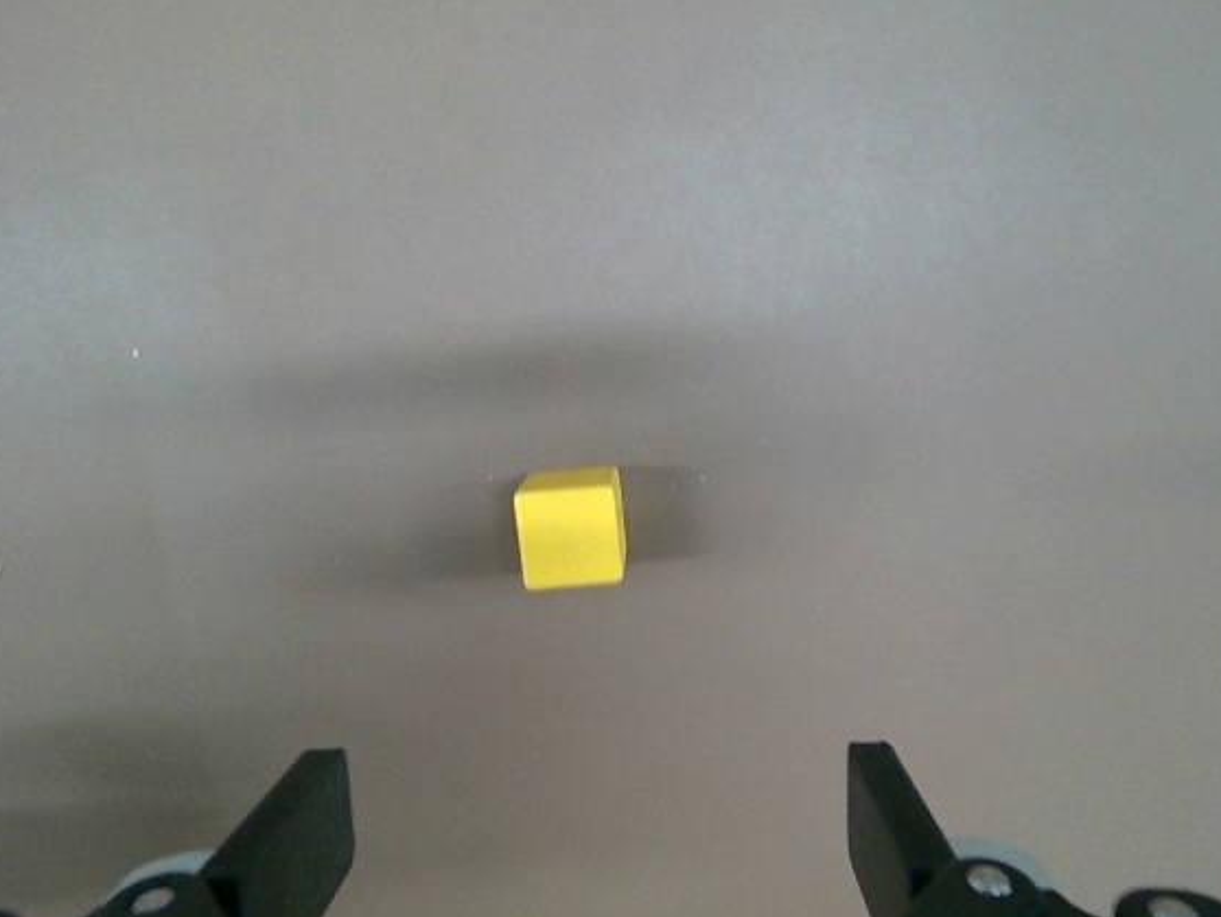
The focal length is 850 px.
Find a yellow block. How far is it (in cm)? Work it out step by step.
Pixel: (570, 515)
Endpoints: (565, 471), (575, 585)
Size in pixels = sqrt((575 - 565)^2 + (585 - 471)^2) = 114 px
Physical size: about 5.8 cm
Depth = focal length * physical size / size in pixels = 850 * 5.8 / 114 = 43.2 cm
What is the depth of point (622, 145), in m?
0.426
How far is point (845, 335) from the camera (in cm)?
44.3
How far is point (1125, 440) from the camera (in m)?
0.451
